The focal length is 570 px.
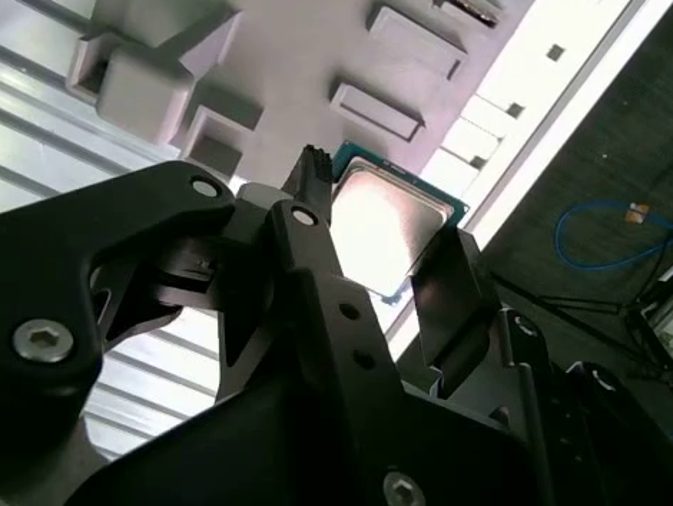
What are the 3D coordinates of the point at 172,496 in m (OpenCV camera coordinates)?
(-0.018, 0.026, 0.061)

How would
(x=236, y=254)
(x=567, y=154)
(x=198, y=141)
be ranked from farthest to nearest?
(x=567, y=154), (x=198, y=141), (x=236, y=254)

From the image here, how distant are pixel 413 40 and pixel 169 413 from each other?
0.368 meters

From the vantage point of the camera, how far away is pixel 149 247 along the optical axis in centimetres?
9.6

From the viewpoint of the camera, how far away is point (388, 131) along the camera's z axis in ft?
1.129

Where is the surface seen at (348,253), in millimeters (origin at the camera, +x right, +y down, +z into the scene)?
(4, 0, 164)

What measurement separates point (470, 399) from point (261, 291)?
0.047 meters

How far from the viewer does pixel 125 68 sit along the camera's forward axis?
20.1 cm

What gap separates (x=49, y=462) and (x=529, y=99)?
34.3 cm

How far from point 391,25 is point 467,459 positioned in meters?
0.278

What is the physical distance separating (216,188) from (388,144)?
25.8 cm

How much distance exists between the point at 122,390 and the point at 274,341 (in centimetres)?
43.6

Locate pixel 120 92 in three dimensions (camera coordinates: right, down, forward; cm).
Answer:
(-7.8, -5.8, 20.6)

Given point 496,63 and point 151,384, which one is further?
point 151,384

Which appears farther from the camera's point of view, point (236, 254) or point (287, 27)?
point (287, 27)

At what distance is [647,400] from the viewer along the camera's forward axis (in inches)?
62.78

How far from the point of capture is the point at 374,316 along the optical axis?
9.4 centimetres

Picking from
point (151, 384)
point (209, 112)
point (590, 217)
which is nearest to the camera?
point (209, 112)

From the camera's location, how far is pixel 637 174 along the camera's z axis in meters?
1.270

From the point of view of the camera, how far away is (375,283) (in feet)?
0.550

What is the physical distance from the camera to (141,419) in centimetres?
50.1

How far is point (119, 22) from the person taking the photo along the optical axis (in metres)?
0.326

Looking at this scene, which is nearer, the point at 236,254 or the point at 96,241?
the point at 96,241
